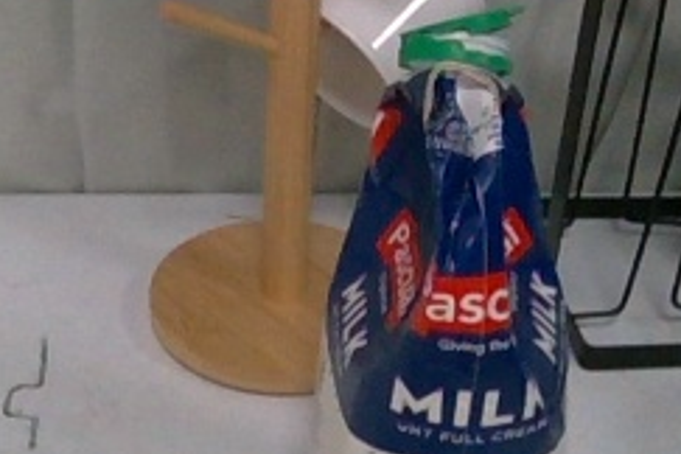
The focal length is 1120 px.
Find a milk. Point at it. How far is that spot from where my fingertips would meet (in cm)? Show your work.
Where the fingertips would meet: pixel (339, 435), depth ~ 10.2 cm
Milk: pixel (446, 379), depth ~ 28.4 cm
Forward = object depth - fingertip depth = 28.4 - 10.2 = 18.2 cm
Right of the fingertips ~ 4.3 cm
Down from the fingertips ~ 2.4 cm
Distance = sqrt(forward**2 + right**2 + down**2) = sqrt(18.2**2 + 4.3**2 + 2.4**2) = 18.9 cm
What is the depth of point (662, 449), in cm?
46.6
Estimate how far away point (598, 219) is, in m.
0.606
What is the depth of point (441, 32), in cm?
29.8
